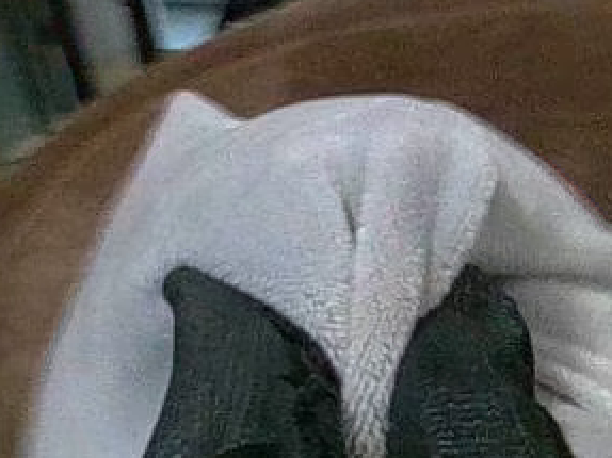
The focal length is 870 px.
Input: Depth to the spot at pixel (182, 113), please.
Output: 15.8 cm
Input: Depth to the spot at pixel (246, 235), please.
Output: 8.4 cm
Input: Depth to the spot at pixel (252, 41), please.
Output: 66.6 cm
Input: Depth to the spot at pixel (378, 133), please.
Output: 8.9 cm
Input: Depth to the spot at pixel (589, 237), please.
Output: 11.9 cm
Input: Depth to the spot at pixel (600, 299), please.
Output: 11.7 cm
